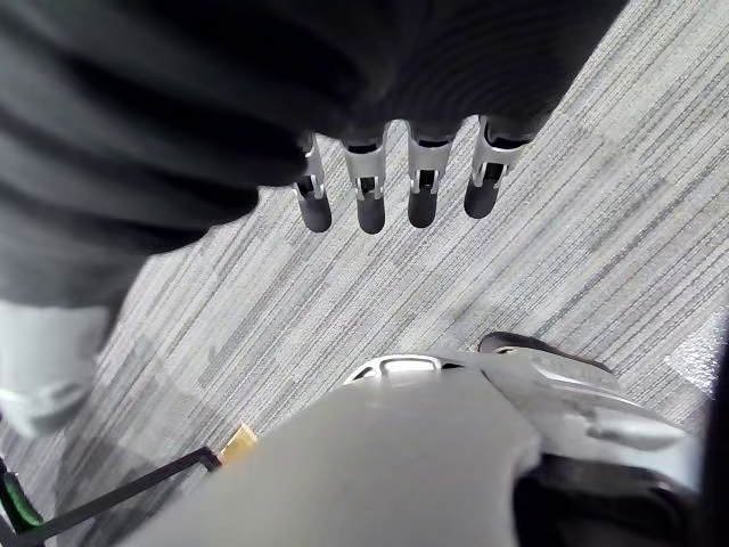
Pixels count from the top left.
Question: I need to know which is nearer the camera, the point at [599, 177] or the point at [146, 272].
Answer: The point at [599, 177].

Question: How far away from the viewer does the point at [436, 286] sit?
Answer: 592 mm.

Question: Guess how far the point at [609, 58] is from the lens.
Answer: 501 mm.

